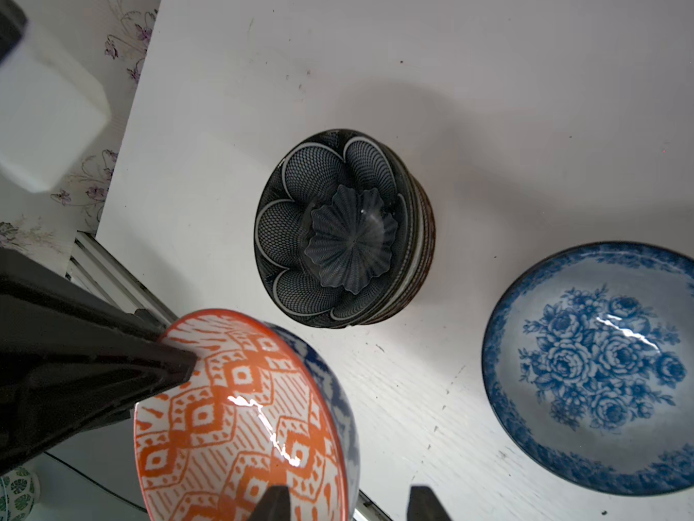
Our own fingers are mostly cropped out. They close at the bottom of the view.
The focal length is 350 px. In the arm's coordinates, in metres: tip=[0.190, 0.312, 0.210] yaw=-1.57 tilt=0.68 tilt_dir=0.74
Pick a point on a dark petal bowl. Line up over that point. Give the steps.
Dark petal bowl: at (342, 230)
Spot straight below the gripper: (465, 382)
Gap right in the image: about -0.077 m
Gap up in the image: about 0.107 m
Image right, in the arm's axes = (cos(yaw), sin(yaw)) = (cos(-1.57), sin(-1.57)) = (0.001, -1.000)
Image up, in the arm's axes = (-sin(yaw), cos(yaw)) = (1.000, 0.001)
Move = gap right * image right + gap up * image up = -0.077 * (0.001, -1.000) + 0.107 * (1.000, 0.001) = (0.107, 0.077) m
New position = tip + move = (0.190, 0.312) + (0.107, 0.077) = (0.297, 0.389) m
Length of the move = sqrt(0.107^2 + 0.077^2) = 0.132 m
Lined up before moving (within 0.02 m)? 0.132 >= 0.02, so no
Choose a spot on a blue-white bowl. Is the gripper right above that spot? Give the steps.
Blue-white bowl: at (625, 369)
Spot straight below the gripper: (465, 382)
Gap right in the image: about 0.097 m
Gap up in the image: about 0.020 m
Image right, in the arm's axes = (cos(yaw), sin(yaw)) = (cos(-1.57), sin(-1.57)) = (0.001, -1.000)
Image up, in the arm's axes = (-sin(yaw), cos(yaw)) = (1.000, 0.001)
Move = gap right * image right + gap up * image up = 0.097 * (0.001, -1.000) + 0.020 * (1.000, 0.001) = (0.020, -0.097) m
New position = tip + move = (0.190, 0.312) + (0.020, -0.097) = (0.210, 0.215) m
Length of the move = sqrt(0.020^2 + (-0.097)^2) = 0.099 m
Lined up (within 0.02 m)? 0.099 >= 0.02, so no
